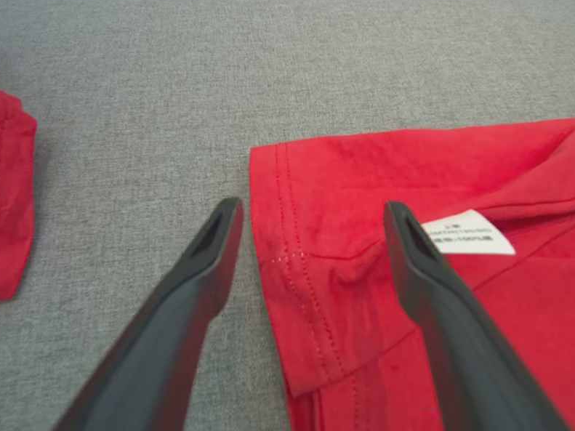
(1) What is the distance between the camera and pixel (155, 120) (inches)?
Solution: 7.1 inches.
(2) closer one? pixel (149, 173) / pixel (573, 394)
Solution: Pixel (573, 394).
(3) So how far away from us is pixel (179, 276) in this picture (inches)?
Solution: 3.1 inches.
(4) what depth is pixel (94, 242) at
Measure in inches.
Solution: 5.8 inches.
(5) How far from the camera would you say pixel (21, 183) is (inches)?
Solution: 5.7 inches.
